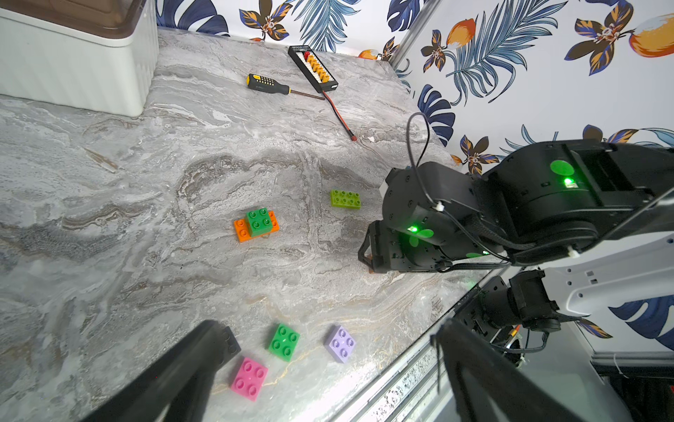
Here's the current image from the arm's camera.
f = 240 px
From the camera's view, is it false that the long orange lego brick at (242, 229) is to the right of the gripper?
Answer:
Yes.
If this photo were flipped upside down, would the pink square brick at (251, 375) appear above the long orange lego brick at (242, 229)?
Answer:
Yes.
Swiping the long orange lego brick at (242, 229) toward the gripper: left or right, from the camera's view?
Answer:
Right.
